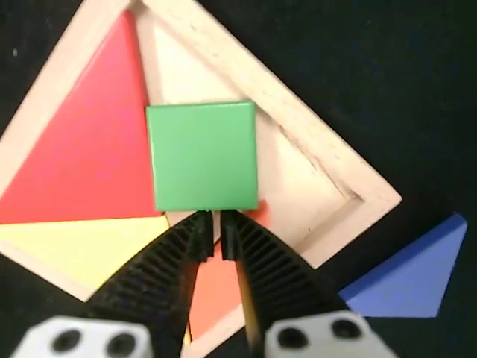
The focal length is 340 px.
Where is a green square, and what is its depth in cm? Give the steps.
Location: (203, 156)
Opposite edges: (200, 103), (204, 209)
Size in pixels = √((204 − 200)² + (209 − 103)²) = 106 px
True size ≈ 3.6 cm
Distance = focal length × true size ÷ size in pixels = 340 × 3.6 ÷ 106 = 11.5 cm
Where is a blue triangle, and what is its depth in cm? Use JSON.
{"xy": [414, 276], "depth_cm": 13.4}
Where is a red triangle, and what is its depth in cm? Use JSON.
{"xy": [83, 142], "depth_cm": 11.5}
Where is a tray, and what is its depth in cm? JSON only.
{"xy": [298, 119], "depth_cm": 11.2}
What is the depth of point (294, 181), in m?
0.13
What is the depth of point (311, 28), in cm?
10.6
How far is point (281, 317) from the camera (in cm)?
8.2
